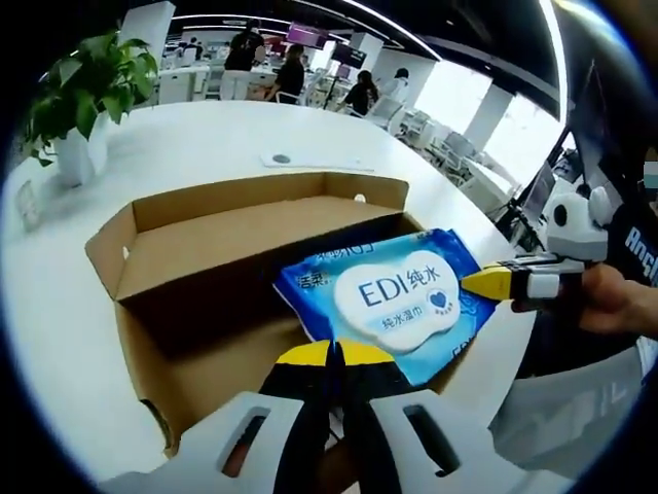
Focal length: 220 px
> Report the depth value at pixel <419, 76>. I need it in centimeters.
412.1 centimeters
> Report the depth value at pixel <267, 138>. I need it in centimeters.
48.2 centimeters
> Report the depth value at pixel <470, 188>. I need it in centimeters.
218.4 centimeters
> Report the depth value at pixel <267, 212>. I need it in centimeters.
24.5 centimeters
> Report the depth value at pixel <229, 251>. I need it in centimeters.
14.2 centimeters
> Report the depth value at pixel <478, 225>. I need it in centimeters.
57.5 centimeters
